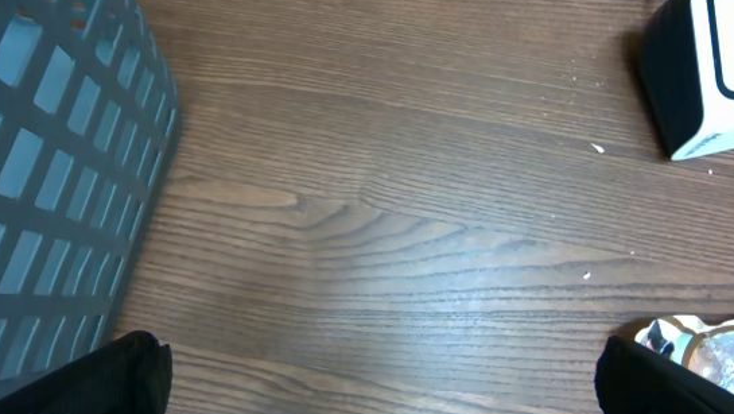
sensor-to-surface at 574,31 distance	38.5 centimeters.
farther of the surface at 519,356 and the grey basket at 34,162	The surface at 519,356.
nearer of the surface at 248,95 and the surface at 214,385	The surface at 214,385.
the surface at 3,68 distance to camera	16.1 centimeters.
nearest pick (the surface at 674,398, the surface at 474,325)	The surface at 674,398.
measured distance the surface at 674,398 to the grey basket at 34,162	21.5 centimeters.
point-to-point distance the surface at 519,356–the surface at 214,385	21.7 centimeters.
distance the surface at 248,95 to the surface at 574,31	29.1 centimeters.
